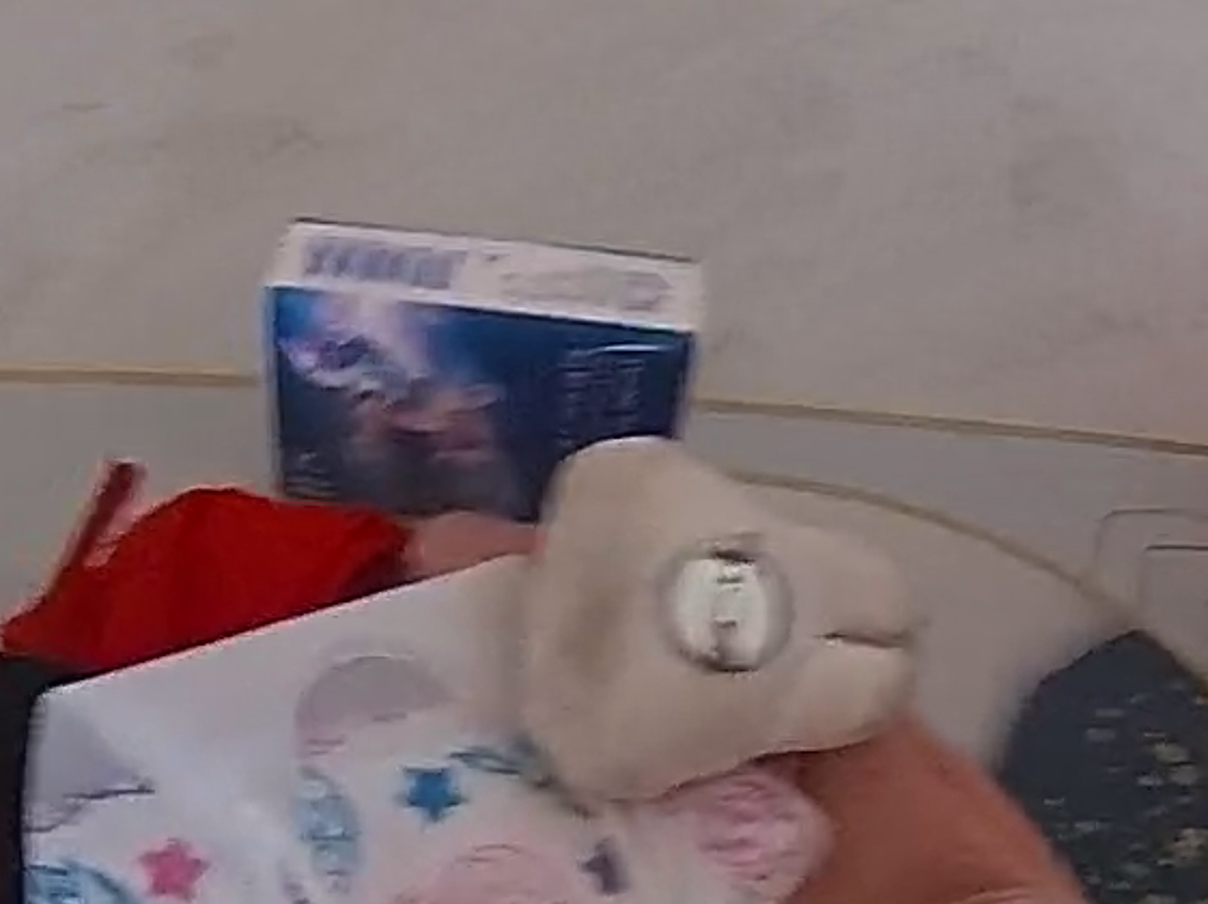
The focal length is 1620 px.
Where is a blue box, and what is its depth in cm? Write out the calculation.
Pixel: (427, 369)
Endpoints: (267, 359), (685, 401)
Size in pixels = sqrt((685 - 267)**2 + (401 - 359)**2) = 420 px
True size ~ 7.3 cm
Depth = focal length * true size / size in pixels = 1620 * 7.3 / 420 = 28.2 cm
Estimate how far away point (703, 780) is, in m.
0.233
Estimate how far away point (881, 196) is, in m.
0.387
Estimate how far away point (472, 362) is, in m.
0.270
